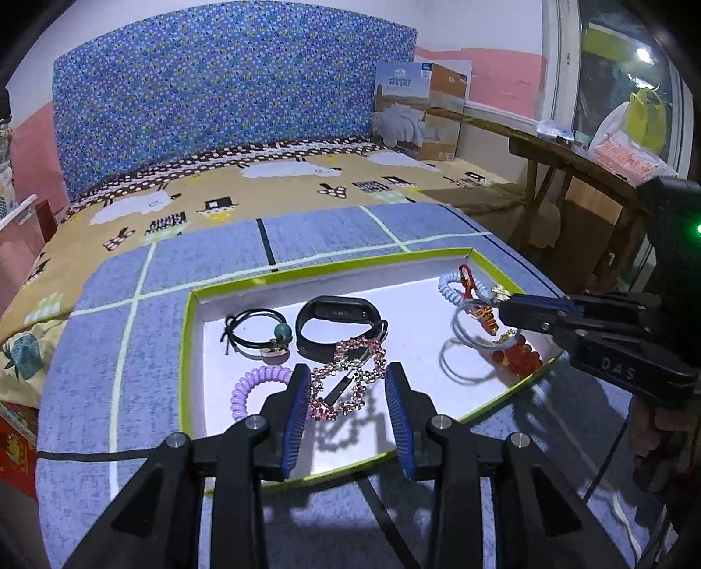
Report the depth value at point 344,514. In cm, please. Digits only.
10.9
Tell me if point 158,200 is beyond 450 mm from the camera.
Yes.
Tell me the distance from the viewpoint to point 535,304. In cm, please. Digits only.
14.0
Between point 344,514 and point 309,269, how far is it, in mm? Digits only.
179
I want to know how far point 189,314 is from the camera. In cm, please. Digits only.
17.1
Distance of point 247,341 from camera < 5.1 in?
No.
